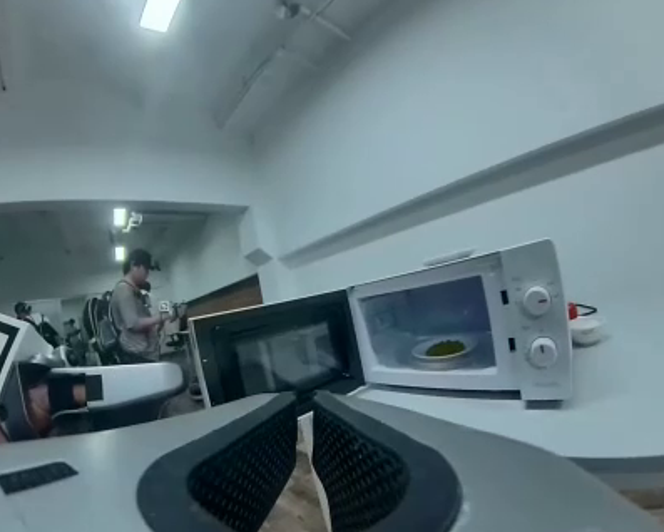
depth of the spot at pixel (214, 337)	397 millimetres
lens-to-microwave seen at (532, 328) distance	322 millimetres
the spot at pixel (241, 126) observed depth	2670 millimetres
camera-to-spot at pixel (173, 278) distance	4652 millimetres
